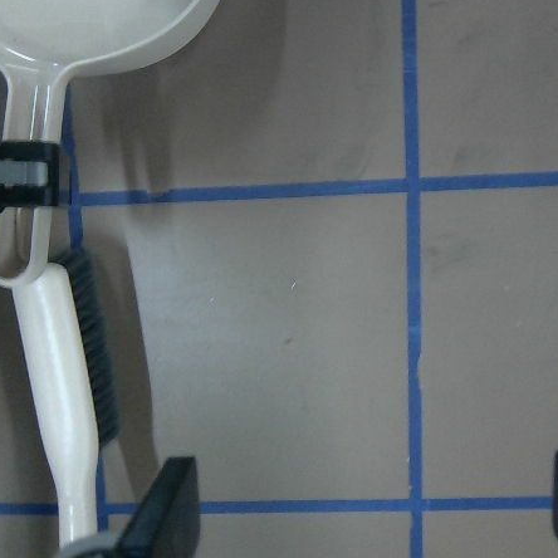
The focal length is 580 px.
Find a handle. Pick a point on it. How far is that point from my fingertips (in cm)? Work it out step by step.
Where the fingertips would meet: pixel (373, 468), depth ≈ 16.0 cm
Handle: pixel (44, 300), depth ≈ 37.5 cm
Ahead = object depth - fingertip depth = 37.5 - 16.0 = 21.5 cm
Right of the fingertips ≈ -19.5 cm
Down from the fingertips ≈ -3.0 cm
Straight-line distance = sqrt(ahead^2 + right^2 + down^2) = sqrt(21.5^2 + (-19.5)^2 + (-3.0)^2) = 29.2 cm
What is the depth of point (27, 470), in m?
0.45
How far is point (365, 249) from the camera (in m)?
0.42
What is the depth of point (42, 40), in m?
0.41
